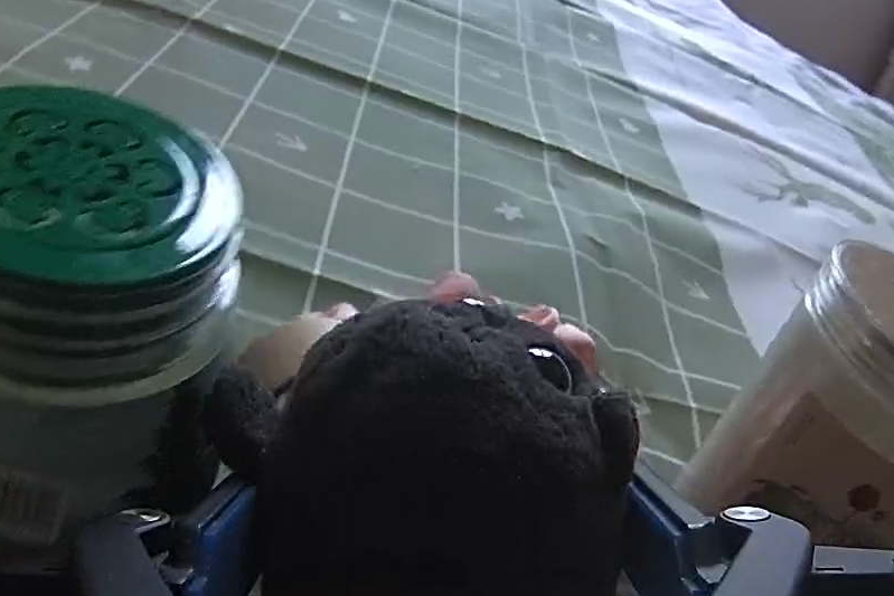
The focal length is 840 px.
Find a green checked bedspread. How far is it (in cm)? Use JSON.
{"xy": [322, 6], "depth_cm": 50.5}
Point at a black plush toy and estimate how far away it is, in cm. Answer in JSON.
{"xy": [447, 429], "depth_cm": 11.0}
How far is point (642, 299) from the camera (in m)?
0.350
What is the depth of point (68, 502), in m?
0.136
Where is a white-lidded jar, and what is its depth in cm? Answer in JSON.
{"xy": [883, 362], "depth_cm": 18.5}
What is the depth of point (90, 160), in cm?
14.3
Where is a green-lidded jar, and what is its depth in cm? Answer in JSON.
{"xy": [65, 251], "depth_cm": 12.4}
